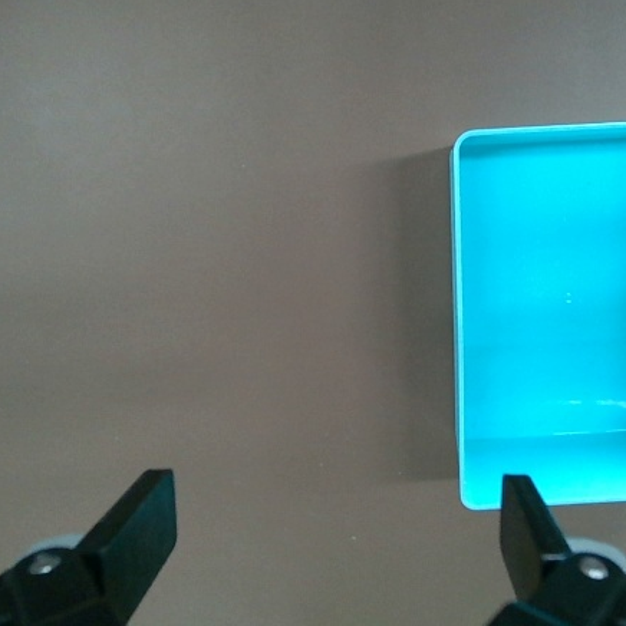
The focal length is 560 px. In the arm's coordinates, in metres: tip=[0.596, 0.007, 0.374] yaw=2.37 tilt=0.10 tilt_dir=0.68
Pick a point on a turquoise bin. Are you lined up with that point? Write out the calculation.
Turquoise bin: pixel (610, 239)
Spot straight below the gripper: (369, 261)
Error right in the image: about 0.231 m
Error up in the image: about 0.021 m
Image right, in the arm's axes = (cos(yaw), sin(yaw)) = (cos(2.37), sin(2.37)) = (-0.717, 0.697)
Image up, in the arm's axes = (-sin(yaw), cos(yaw)) = (-0.697, -0.717)
Move = error right * image right + error up * image up = 0.231 * (-0.717, 0.697) + 0.021 * (-0.697, -0.717) = (-0.180, 0.146) m
Target = tip + move = (0.596, 0.007) + (-0.180, 0.146) = (0.416, 0.153) m
Distance to move = sqrt((-0.180)^2 + 0.146^2) = 0.232 m
Lined up (within 0.02 m)? 0.232 >= 0.02, so no
